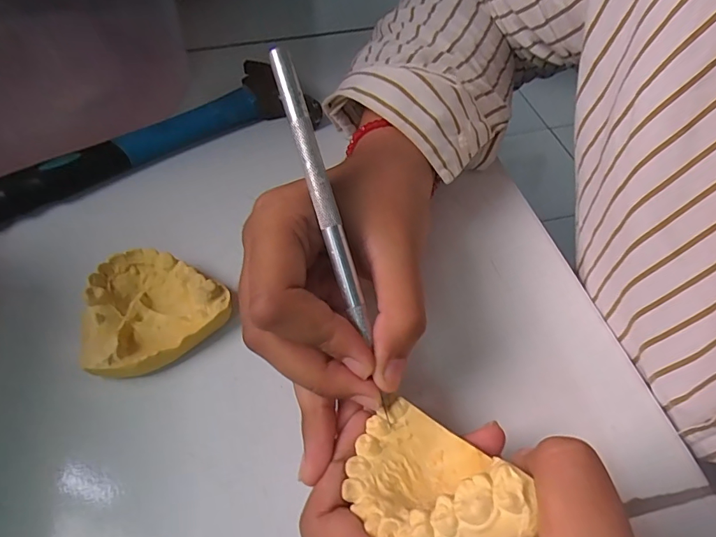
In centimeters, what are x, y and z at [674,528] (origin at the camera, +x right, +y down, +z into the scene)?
(11.6, 9.5, 16.0)

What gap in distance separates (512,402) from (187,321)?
0.152 m

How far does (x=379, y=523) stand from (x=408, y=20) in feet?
0.850

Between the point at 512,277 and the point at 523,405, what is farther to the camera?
the point at 512,277

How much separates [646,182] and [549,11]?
123 millimetres

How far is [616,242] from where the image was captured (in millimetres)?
191

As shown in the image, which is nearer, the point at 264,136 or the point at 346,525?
the point at 346,525

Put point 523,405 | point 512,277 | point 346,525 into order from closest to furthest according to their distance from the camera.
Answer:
1. point 346,525
2. point 523,405
3. point 512,277

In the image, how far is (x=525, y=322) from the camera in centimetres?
22.3

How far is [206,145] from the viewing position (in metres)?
0.302

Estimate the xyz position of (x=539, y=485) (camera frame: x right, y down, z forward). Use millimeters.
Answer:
(45, 54, 109)

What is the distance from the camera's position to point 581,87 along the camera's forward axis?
0.209 metres

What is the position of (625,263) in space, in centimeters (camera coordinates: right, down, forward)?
(11.2, -0.2, 18.6)

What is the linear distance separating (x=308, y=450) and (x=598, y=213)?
0.165 m

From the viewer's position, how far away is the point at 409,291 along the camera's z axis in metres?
0.158

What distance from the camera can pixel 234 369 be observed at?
0.201m

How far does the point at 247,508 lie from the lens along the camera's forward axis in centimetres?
16.9

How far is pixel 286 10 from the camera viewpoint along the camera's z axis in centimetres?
51.0

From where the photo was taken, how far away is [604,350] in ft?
0.683

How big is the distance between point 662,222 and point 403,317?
10.9cm

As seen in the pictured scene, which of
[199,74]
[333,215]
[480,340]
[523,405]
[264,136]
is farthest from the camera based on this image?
[199,74]

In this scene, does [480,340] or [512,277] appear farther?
[512,277]

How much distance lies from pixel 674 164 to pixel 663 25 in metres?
0.050
